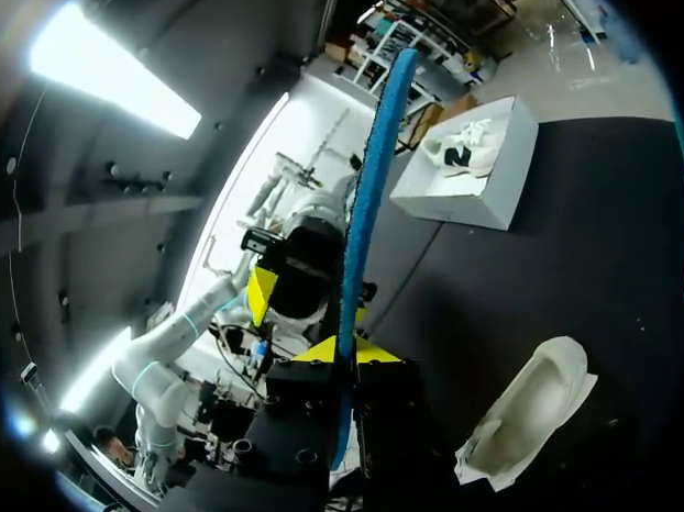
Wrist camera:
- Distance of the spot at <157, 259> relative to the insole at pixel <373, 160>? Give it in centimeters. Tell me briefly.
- Roughly 553 centimeters in a straight line.
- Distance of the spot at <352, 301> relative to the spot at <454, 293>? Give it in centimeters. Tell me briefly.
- Roughly 39 centimeters in a straight line.
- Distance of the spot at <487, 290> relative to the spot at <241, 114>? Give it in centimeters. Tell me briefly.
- Roughly 520 centimeters in a straight line.
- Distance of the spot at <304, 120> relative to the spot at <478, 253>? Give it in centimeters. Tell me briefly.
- Roughly 487 centimeters in a straight line.
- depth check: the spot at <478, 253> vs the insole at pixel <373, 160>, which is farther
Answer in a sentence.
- I think the spot at <478, 253>.
